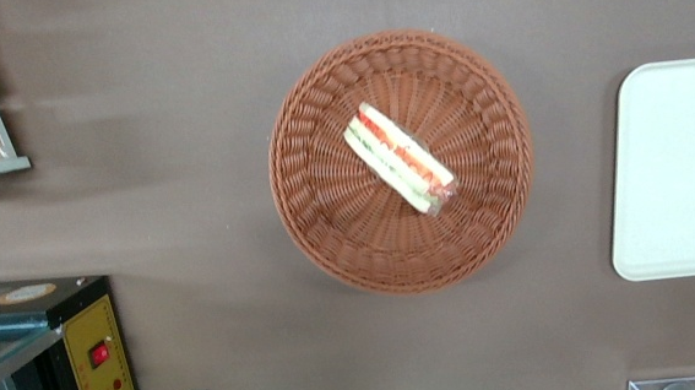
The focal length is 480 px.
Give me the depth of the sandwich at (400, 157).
Close to 0.488m.
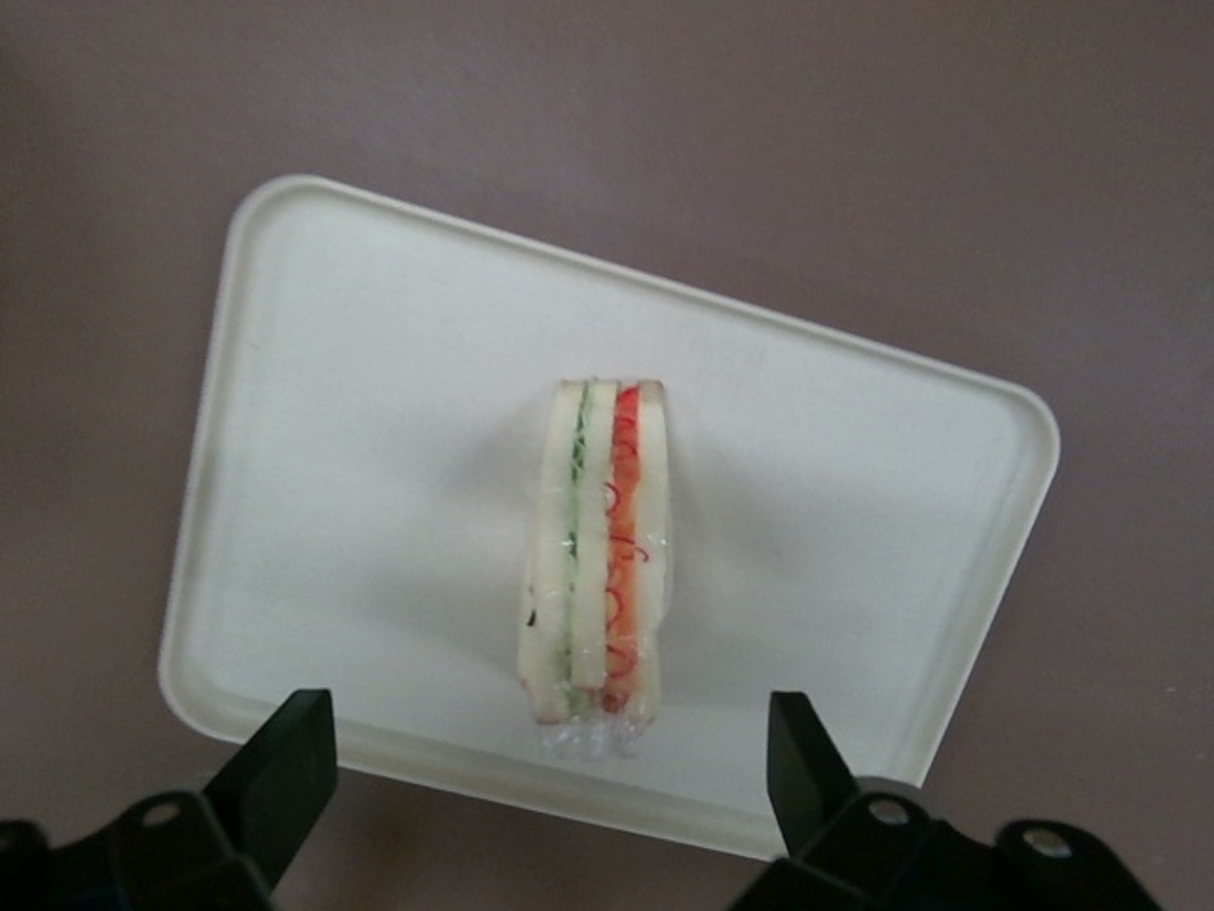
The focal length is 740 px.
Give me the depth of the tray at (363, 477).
Close to 0.337m.
